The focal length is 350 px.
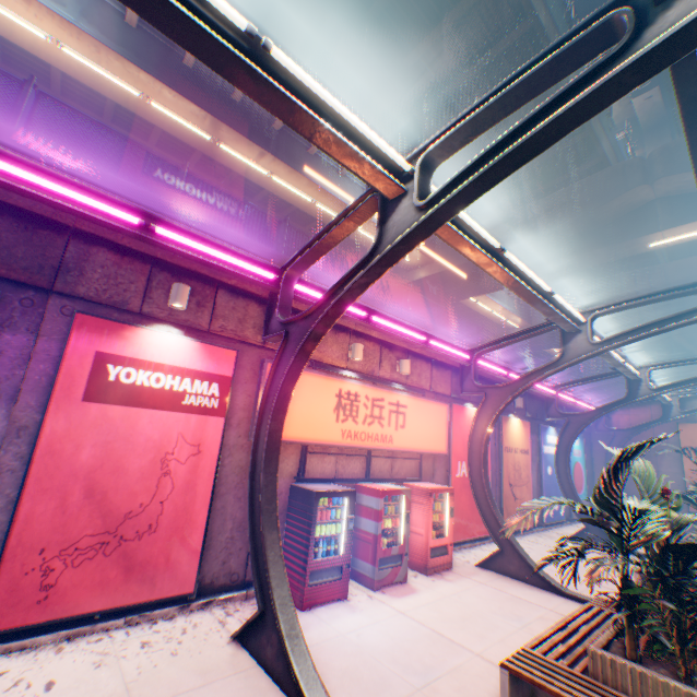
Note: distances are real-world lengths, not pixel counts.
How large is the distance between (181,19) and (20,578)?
6774mm

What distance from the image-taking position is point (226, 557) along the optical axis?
21.6 ft

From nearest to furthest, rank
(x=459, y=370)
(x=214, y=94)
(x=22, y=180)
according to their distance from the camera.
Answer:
(x=22, y=180) < (x=459, y=370) < (x=214, y=94)

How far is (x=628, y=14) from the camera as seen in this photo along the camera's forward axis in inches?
119

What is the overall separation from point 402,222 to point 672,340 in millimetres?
23366

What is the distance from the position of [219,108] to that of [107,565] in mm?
14310

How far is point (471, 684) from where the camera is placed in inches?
188

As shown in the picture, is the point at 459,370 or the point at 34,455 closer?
the point at 34,455

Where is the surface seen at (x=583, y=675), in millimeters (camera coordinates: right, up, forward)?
(2799, -3891, 4155)

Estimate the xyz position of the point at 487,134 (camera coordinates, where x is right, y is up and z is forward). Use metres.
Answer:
(5.67, 8.69, 14.23)

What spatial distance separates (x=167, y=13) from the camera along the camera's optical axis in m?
2.94

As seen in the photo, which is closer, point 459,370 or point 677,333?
point 459,370

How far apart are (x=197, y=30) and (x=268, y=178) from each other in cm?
1355

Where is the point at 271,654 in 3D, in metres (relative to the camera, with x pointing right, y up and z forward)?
(-1.02, -4.05, 4.62)

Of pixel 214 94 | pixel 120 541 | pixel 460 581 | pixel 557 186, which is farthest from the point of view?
pixel 557 186

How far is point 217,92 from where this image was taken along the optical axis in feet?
42.4

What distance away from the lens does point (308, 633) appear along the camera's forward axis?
562 centimetres

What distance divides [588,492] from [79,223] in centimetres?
2556

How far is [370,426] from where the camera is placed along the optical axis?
905 cm

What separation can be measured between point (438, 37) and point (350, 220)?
372 inches

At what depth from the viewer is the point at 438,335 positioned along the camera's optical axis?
39.9 feet

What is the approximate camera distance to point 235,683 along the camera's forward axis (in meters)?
4.35

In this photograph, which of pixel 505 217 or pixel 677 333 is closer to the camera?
pixel 505 217
